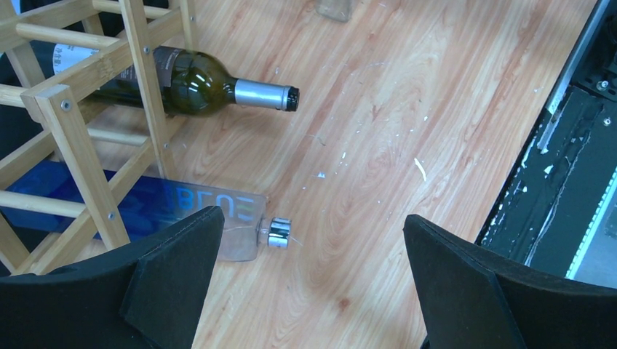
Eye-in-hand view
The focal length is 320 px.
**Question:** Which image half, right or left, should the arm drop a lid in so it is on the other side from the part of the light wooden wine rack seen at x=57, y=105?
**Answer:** right

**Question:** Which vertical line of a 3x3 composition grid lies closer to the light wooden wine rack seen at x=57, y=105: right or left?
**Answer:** left

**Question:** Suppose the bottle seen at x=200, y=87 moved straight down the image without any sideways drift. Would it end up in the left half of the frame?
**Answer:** yes

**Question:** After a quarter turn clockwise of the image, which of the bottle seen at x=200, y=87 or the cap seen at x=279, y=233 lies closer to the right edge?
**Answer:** the bottle

